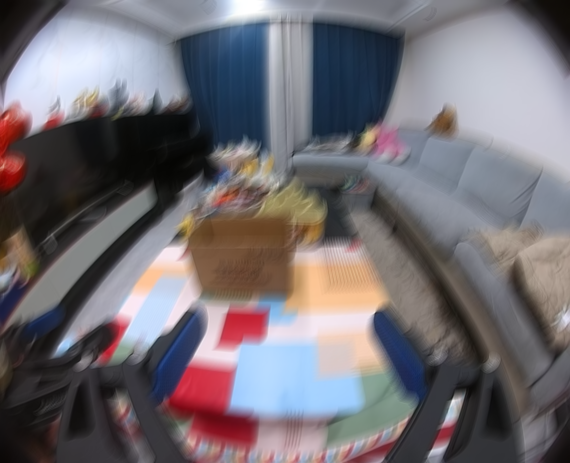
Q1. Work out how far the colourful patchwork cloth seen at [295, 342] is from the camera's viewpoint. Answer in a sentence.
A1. The colourful patchwork cloth seen at [295, 342] is at a depth of 408mm.

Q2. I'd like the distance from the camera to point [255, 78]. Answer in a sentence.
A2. The range from the camera to point [255, 78] is 2158mm.

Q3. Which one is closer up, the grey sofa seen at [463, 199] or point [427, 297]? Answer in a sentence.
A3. Looking at the grey sofa seen at [463, 199] and point [427, 297], what sits nearer the lens is point [427, 297].

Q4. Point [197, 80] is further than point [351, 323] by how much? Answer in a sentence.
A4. The extra depth of point [197, 80] over point [351, 323] is 1669mm.

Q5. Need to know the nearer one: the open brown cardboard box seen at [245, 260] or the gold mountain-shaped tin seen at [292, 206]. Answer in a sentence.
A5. Measured from the camera, the closer of the open brown cardboard box seen at [245, 260] and the gold mountain-shaped tin seen at [292, 206] is the open brown cardboard box.

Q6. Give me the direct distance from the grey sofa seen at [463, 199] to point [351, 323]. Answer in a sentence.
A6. The distance of the grey sofa seen at [463, 199] from point [351, 323] is about 1383mm.

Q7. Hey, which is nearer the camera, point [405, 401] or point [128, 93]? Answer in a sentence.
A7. Of point [405, 401] and point [128, 93], the lower depth value goes to point [405, 401].

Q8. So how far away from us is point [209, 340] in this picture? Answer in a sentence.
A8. The camera is separated from point [209, 340] by 404mm.

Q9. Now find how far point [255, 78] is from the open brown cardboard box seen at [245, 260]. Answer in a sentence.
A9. Going straight from the open brown cardboard box seen at [245, 260] to point [255, 78] covers 2738mm.

